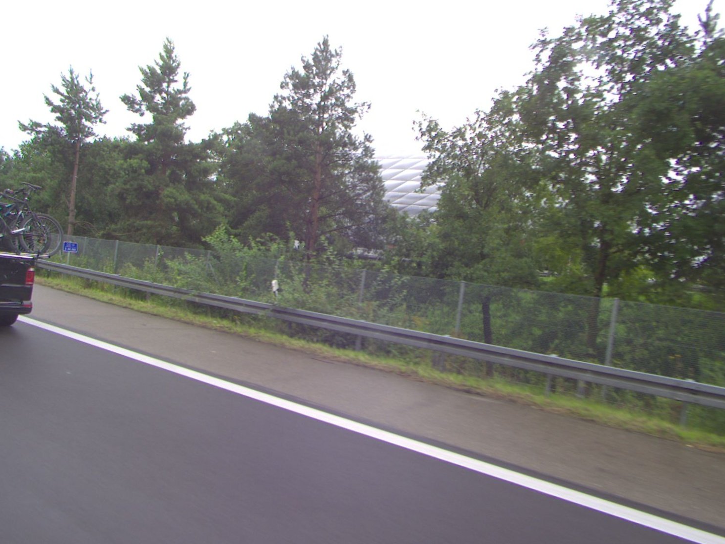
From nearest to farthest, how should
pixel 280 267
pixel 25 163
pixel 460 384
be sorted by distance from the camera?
pixel 460 384 → pixel 280 267 → pixel 25 163

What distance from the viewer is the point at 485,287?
16289 millimetres

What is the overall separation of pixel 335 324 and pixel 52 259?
5659 mm

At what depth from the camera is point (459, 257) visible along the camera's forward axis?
19.3 m

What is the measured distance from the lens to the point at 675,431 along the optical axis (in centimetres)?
718

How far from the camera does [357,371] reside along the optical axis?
346 inches

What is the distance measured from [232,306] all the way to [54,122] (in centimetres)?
2208

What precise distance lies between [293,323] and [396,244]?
6736 mm

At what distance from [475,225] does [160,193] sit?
47.3ft

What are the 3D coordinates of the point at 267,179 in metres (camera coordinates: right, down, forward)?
(-3.40, -3.19, 17.32)

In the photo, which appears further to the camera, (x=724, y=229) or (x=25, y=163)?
(x=25, y=163)

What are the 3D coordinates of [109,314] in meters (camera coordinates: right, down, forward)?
(-6.28, 1.01, 11.82)

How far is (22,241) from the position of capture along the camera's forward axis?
6.54 meters

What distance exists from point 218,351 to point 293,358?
140cm

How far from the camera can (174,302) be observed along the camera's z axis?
14487mm

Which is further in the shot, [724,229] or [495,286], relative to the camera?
[495,286]

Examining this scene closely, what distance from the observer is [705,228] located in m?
10.9

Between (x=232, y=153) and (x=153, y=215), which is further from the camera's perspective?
(x=153, y=215)

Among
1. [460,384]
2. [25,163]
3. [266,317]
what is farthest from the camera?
[25,163]

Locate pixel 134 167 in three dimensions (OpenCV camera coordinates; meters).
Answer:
(-10.13, -4.44, 21.31)

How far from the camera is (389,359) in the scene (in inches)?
392

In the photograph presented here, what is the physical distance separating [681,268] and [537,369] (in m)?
6.55

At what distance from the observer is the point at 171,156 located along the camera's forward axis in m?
24.1
